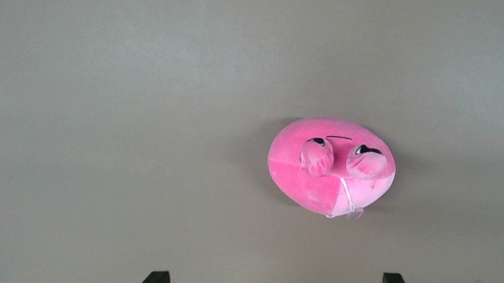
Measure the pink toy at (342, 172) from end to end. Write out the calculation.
True size ≈ 17.0 cm
Edges: (280, 131), (378, 197)
Size in pixels = √((378 - 280)² + (197 - 131)²) = 118 px
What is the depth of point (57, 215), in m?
0.640
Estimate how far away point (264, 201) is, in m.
0.630
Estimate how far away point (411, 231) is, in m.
0.636
